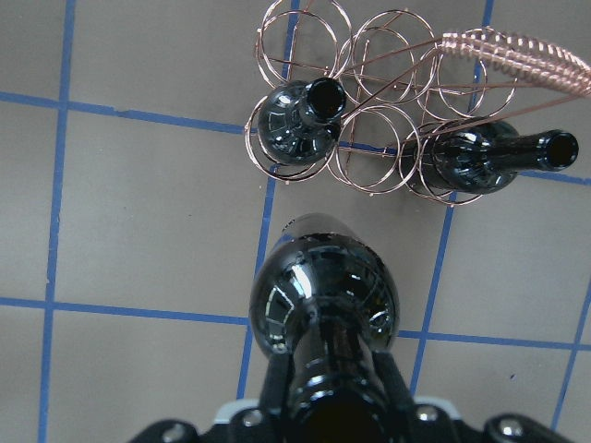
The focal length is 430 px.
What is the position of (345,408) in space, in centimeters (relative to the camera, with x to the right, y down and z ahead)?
(1.2, 4.9, 11.0)

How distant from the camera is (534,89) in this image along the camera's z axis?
0.550 meters

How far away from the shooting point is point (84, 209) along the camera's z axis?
1.642ft

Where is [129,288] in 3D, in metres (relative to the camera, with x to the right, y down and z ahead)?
(-0.210, 0.086, 0.523)

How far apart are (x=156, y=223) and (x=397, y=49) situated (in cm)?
36.1

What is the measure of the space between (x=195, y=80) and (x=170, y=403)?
41.0 cm

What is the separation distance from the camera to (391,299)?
0.198 m

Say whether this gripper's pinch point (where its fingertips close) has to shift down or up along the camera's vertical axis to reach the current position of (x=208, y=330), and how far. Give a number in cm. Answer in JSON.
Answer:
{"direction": "down", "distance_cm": 8.4}

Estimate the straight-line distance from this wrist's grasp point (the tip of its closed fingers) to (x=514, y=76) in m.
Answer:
0.175

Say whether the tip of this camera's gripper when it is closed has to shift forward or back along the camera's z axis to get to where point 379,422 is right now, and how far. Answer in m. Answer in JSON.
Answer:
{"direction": "back", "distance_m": 0.050}

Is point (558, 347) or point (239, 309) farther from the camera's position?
point (558, 347)

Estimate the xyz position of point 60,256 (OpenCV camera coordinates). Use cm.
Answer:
(-28.6, 4.5, 50.6)

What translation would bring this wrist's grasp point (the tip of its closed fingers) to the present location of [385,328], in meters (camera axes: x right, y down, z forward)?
(0.027, -0.011, 0.032)

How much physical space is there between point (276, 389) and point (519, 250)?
553mm

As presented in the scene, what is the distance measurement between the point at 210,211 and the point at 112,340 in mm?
203

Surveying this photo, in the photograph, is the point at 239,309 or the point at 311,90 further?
the point at 239,309

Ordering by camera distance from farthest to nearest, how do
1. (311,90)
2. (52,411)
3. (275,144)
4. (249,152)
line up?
1. (52,411)
2. (249,152)
3. (275,144)
4. (311,90)

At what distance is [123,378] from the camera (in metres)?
0.542

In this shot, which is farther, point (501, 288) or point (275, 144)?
point (501, 288)

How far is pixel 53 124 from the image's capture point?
48.0cm

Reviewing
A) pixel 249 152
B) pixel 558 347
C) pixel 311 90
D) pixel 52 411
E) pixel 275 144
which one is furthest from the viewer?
pixel 558 347

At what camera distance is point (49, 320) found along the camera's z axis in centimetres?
51.7

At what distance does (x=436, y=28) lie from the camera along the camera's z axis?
520 millimetres

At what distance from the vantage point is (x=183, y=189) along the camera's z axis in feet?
1.679

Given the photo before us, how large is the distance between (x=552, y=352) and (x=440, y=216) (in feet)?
0.914

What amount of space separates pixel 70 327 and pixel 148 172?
0.706 ft

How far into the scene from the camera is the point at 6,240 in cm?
49.5
